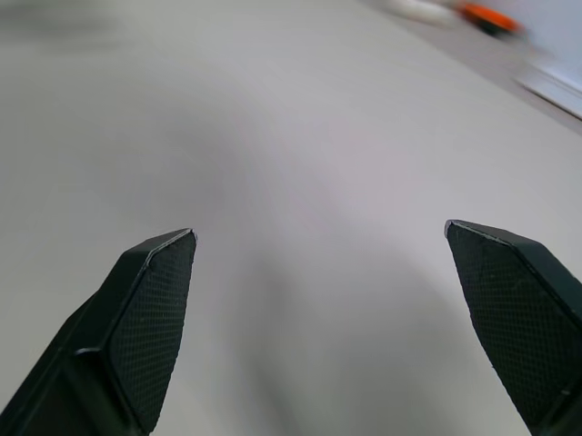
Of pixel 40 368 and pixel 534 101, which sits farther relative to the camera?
pixel 534 101

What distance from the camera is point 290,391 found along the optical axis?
123 millimetres

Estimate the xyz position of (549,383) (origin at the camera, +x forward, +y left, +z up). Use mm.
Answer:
(62, -46, -29)

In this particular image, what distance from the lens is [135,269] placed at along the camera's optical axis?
69 millimetres

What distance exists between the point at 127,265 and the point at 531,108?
1.432ft

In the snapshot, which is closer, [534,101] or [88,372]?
[88,372]

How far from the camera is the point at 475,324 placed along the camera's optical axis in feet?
0.286

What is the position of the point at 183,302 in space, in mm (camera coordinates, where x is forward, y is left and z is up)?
(91, 26, -22)

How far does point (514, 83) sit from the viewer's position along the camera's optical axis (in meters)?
0.420

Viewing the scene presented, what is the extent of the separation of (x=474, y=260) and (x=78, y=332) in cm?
8.6

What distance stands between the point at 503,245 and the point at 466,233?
1.5 centimetres

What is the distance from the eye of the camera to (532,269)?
0.067 metres

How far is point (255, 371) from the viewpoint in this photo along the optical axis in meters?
0.125

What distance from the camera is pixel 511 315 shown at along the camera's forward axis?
0.072 metres

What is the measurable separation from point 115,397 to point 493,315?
7.8 centimetres

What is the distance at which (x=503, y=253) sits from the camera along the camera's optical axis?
7.5 centimetres

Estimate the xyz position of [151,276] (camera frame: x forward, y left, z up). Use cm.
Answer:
(7.1, 2.7, -1.2)

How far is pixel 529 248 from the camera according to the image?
0.072m
